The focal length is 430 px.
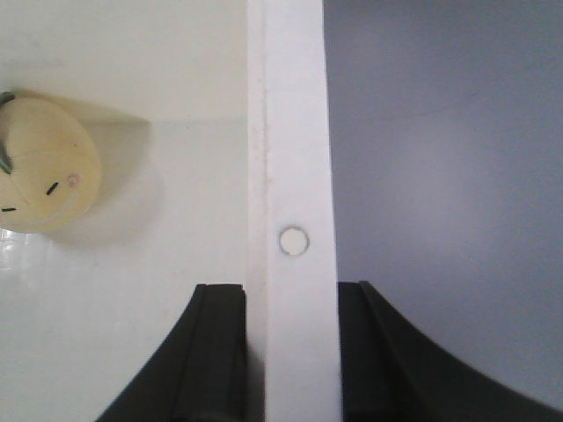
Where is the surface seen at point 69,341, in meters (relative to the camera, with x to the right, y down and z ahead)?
(-0.145, 0.100, 0.303)

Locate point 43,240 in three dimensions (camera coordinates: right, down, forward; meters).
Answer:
(-0.167, 0.031, 0.309)

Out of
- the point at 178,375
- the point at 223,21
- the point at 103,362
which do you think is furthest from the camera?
the point at 103,362

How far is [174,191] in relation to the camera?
325 mm

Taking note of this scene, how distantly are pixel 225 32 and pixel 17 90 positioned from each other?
0.475ft

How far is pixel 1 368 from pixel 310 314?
299 mm

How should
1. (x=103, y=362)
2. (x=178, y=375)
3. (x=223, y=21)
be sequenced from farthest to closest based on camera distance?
(x=103, y=362)
(x=223, y=21)
(x=178, y=375)

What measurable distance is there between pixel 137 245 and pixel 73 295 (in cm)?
5.5

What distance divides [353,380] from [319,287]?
1.8 cm

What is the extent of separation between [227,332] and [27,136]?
24.5cm

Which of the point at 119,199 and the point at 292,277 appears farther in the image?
the point at 119,199

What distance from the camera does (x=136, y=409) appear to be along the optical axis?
0.07 meters

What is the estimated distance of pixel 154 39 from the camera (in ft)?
0.78

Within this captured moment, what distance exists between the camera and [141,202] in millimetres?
322

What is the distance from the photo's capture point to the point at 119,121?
312mm

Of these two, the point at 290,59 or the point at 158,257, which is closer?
the point at 290,59

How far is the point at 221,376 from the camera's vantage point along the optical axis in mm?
78

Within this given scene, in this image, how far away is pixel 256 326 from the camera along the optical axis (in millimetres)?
97

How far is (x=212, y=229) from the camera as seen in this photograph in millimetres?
323

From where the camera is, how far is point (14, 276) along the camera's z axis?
0.32 meters

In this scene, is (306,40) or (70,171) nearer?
(306,40)

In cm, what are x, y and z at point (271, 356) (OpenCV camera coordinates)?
(-0.2, 3.0, 8.2)

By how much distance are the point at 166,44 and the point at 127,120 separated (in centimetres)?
8.9
